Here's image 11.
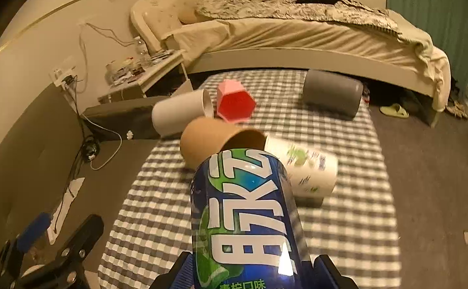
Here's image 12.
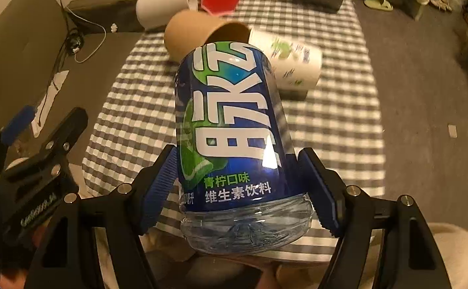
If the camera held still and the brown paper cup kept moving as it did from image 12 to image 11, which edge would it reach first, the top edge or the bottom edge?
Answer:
the bottom edge
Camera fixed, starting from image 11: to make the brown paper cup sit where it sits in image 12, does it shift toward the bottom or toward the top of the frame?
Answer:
toward the top
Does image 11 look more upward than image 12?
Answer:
yes
